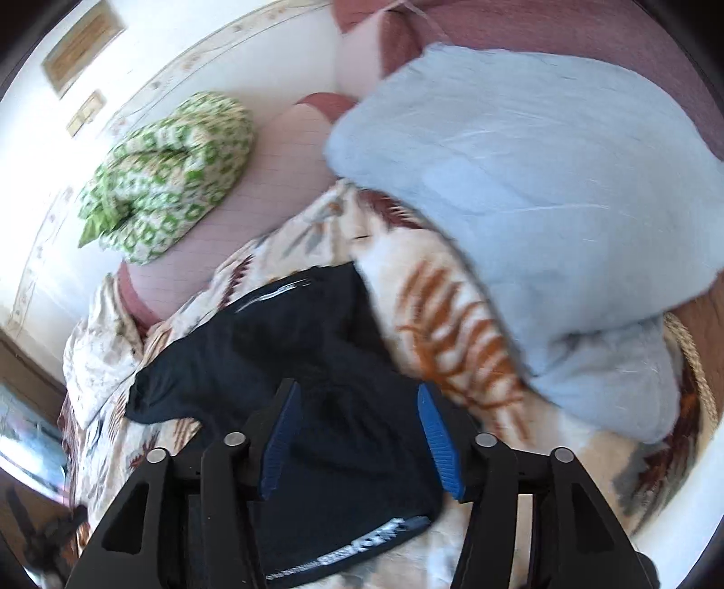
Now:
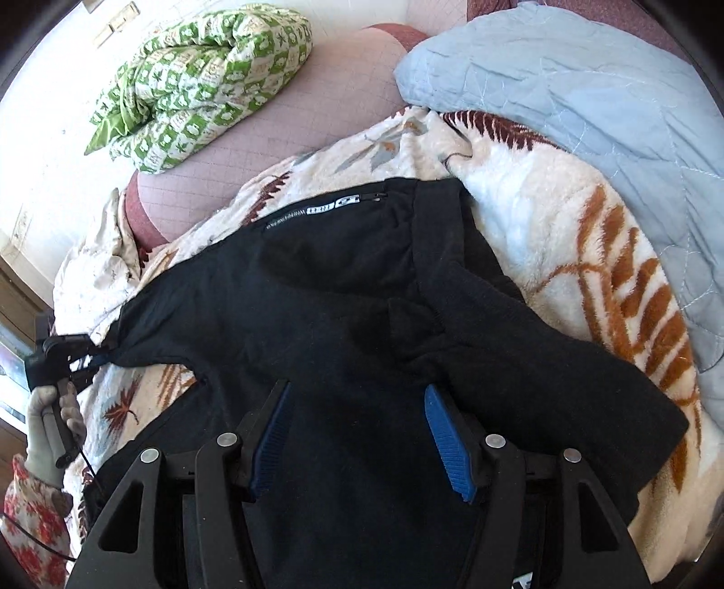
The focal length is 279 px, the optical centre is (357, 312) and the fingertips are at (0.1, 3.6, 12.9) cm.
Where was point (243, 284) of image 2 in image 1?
[224, 355]
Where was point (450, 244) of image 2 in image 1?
[343, 317]
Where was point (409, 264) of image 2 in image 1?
[320, 334]
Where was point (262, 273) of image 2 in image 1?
[235, 347]
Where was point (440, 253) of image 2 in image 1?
[337, 324]
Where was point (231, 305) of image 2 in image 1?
[218, 370]
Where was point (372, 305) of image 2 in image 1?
[297, 366]
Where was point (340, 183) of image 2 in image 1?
[284, 268]
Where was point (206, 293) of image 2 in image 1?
[200, 363]
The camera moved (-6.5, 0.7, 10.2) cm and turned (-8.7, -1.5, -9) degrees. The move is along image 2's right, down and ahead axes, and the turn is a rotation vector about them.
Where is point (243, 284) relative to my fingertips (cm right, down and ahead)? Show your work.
Same point in image 1: (224, 355)
Lens distortion: too large to triangulate
Depth by eye ≈ 23.4 cm
Right of the camera ≈ -10.2 cm
Down from the camera ≈ -2.5 cm
From the fingertips = (right, down, depth) - fingertips = (-10.2, -2.5, 23.4) - (0.1, 3.6, 12.9) = (-10.3, -6.1, 10.5) cm
Between the fingers? no
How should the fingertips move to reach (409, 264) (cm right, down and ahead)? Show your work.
Same point in image 1: (320, 334)
Lens distortion: small
Corrected for the turn = (320, 334) rotated by (8.7, 1.5, 9) degrees = (328, 286)
Disparity in x = 328 - 409 = -81 px
Pixels from centre = 328 - 357 = -29 px
Depth = (focal length · move right - pixels from centre · move ahead) / disparity = (279 · (-6.5) - (-29) · 10.2) / (-81) = (-1813.5 - (-295.8)) / (-81) = -1517.7 / (-81) = 18.7 cm
Right of the camera = (x - centre x) · depth / focal length = (409 - 357) · 18.7 / 279 = 3.5 cm
Down from the camera = (y - centre y) · depth / focal length = (264 - 312) · 18.7 / 279 = -3.2 cm
From the fingertips = (right, down, depth) - fingertips = (3.5, -3.2, 18.7) - (0.1, 3.6, 12.9) = (3.4, -6.8, 5.8) cm
Between the fingers? no
